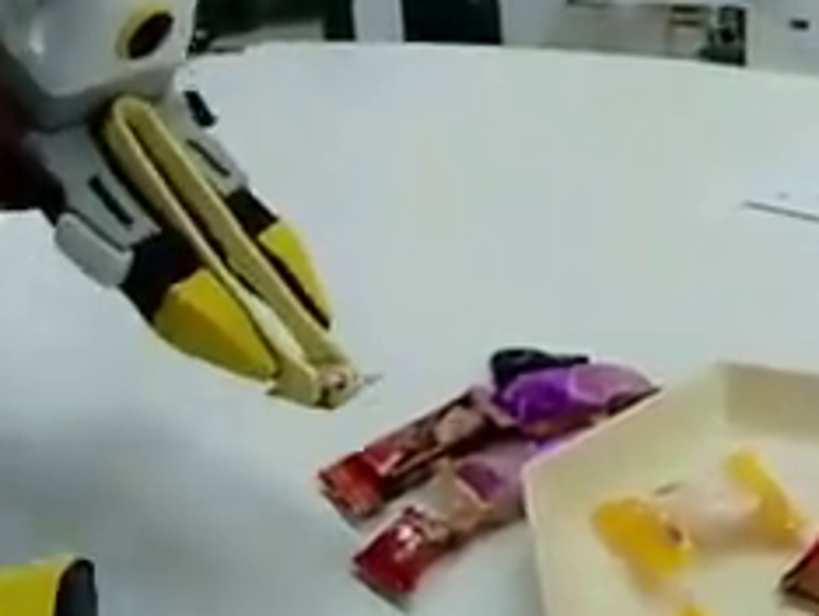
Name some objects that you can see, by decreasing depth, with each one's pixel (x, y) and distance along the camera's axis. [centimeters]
purple snack packet: [558, 400]; 33.4 cm
red snack packet: [365, 481]; 29.9 cm
yellow wrapped snack: [740, 505]; 25.6 cm

